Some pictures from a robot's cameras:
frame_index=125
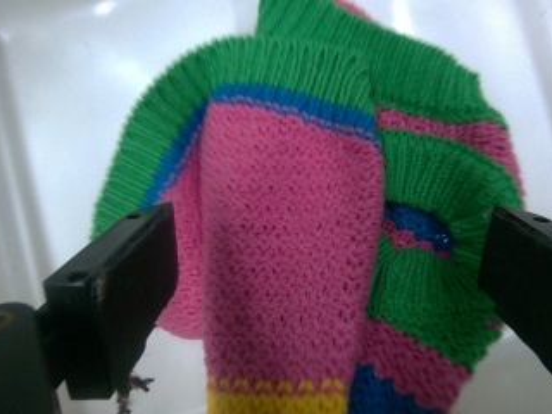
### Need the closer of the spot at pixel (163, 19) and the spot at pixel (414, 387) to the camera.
the spot at pixel (414, 387)

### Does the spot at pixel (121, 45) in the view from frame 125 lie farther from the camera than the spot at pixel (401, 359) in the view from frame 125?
yes

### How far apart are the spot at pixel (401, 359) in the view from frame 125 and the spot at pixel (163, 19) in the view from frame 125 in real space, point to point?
roughly 15.2 cm

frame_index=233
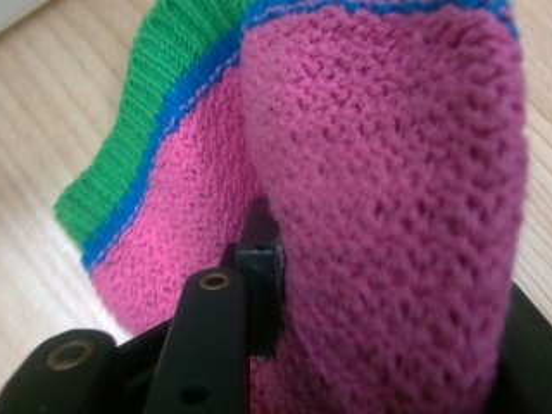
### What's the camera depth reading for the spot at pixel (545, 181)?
roughly 13.9 cm

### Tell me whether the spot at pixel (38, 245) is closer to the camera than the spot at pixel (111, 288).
no

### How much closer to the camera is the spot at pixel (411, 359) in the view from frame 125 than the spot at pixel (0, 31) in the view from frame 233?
3.1 cm

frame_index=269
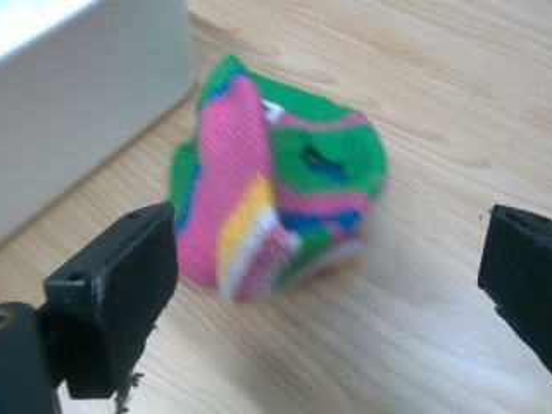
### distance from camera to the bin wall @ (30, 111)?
roughly 17.8 cm

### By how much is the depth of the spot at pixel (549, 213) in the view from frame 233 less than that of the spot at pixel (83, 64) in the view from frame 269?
4.8 cm

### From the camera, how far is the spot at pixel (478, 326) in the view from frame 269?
roughly 18.4 cm

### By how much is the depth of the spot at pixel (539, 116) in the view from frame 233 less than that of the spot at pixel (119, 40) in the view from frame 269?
5.3 cm

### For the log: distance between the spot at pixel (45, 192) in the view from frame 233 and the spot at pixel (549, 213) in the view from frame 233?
roughly 17.9 cm

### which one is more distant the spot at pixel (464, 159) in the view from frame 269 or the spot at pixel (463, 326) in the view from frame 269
the spot at pixel (464, 159) in the view from frame 269

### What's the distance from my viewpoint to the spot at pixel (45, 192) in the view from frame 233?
roughly 12.3 cm

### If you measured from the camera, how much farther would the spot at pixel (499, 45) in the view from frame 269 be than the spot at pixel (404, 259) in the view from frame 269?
roughly 9.3 cm

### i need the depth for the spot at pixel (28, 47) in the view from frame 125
roughly 15.9 cm

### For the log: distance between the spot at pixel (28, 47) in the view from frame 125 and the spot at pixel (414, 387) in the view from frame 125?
roughly 18.9 cm

